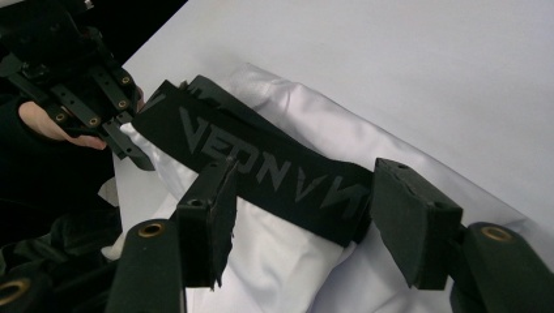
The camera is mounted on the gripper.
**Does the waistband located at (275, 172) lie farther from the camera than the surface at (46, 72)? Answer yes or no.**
no

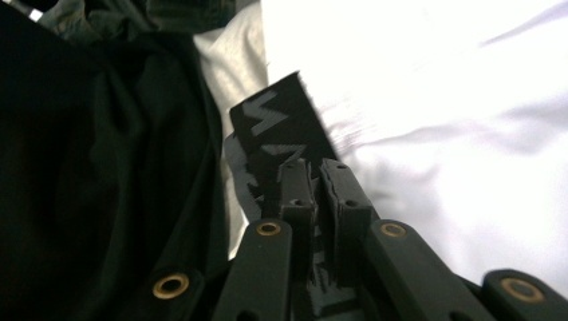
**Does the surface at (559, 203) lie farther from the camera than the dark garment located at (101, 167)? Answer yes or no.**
no

